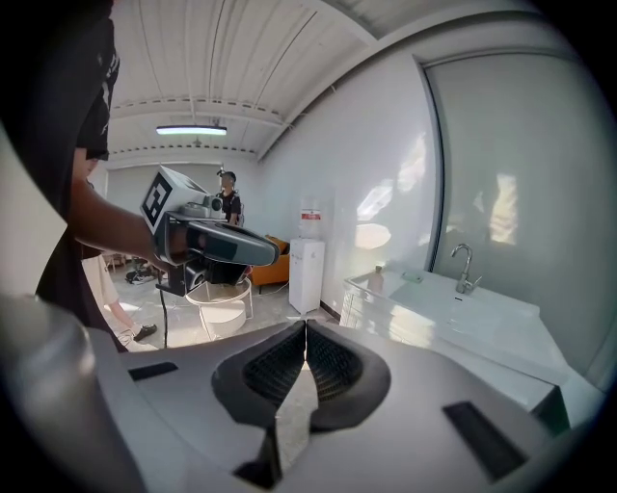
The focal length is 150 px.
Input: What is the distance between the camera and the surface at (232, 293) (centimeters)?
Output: Estimated at 118.0 centimeters.
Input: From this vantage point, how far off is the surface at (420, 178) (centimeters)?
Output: Around 74.7 centimeters.
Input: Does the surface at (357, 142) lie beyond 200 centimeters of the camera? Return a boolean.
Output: false
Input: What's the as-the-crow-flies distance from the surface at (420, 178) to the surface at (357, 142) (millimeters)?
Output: My estimate is 708 millimeters.
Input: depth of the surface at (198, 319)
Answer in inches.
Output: Somewhere near 49.3 inches.
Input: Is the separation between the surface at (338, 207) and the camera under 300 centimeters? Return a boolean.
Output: true
